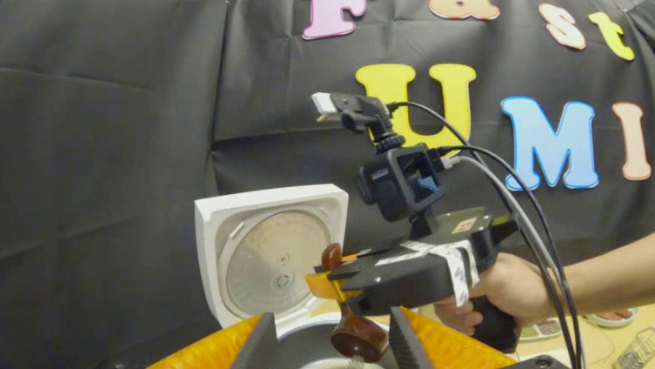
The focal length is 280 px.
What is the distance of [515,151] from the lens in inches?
27.31

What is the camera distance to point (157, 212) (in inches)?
26.15

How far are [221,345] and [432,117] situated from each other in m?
0.803

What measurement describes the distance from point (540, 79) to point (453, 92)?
330 mm

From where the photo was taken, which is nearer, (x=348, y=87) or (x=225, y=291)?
(x=225, y=291)

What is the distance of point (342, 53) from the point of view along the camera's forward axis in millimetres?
809

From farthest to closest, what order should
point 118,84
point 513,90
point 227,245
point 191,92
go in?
1. point 191,92
2. point 513,90
3. point 118,84
4. point 227,245

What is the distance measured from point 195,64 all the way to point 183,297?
0.857m

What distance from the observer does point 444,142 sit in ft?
2.449

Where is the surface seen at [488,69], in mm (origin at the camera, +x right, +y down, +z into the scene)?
(498, -416, 692)

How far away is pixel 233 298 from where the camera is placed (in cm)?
33.9

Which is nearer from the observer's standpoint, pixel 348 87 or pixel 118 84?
pixel 118 84

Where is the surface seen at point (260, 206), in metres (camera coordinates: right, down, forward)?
(-0.083, 0.031, 0.334)

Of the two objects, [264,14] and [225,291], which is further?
[264,14]

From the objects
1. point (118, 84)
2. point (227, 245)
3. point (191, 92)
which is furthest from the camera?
point (191, 92)

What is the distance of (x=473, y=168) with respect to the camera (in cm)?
73.3

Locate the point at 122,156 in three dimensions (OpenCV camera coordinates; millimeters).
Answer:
(-526, -89, 568)

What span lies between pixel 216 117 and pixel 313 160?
39.5 centimetres

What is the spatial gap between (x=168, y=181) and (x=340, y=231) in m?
0.548

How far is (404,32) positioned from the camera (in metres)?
0.754

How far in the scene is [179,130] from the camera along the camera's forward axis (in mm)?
752

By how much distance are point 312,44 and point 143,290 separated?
3.274 feet

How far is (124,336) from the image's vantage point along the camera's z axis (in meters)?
0.475
